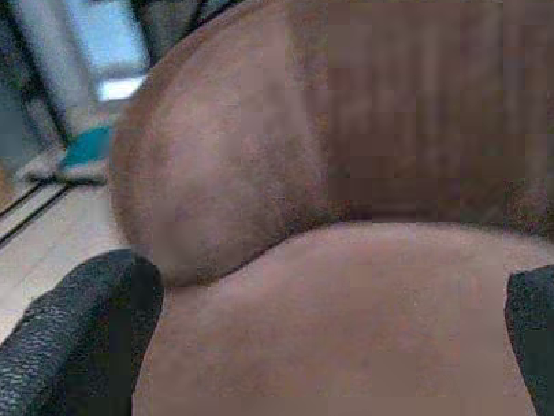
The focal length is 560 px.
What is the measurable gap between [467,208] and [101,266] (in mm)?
764

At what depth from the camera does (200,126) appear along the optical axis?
0.755 m

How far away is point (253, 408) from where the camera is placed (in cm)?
57.7

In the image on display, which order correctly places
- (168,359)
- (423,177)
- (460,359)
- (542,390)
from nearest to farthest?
(542,390) < (460,359) < (168,359) < (423,177)

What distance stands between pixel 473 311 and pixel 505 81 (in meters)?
0.298

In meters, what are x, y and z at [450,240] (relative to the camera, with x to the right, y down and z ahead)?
(0.245, 0.046, 0.776)

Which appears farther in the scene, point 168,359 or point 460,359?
point 168,359

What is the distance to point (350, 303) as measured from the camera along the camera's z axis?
0.676 meters

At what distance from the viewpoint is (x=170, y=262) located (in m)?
0.762

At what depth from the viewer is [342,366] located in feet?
1.943

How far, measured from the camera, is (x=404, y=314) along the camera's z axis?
2.119 feet

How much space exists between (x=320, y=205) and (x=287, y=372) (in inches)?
12.57

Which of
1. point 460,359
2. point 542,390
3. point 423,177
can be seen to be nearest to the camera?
point 542,390

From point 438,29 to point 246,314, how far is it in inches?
17.74

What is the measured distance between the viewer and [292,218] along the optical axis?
0.850 m

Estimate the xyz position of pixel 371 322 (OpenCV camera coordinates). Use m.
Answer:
(0.111, 0.134, 0.640)

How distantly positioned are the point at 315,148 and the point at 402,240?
0.184 m

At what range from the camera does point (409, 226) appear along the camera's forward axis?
2.719 feet

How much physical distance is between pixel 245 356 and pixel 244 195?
9.85 inches

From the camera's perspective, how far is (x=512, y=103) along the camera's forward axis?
710 millimetres

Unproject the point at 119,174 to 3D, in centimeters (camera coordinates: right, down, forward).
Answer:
(-20.3, -4.2, 73.2)

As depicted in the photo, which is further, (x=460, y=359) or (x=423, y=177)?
(x=423, y=177)

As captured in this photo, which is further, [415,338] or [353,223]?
[353,223]
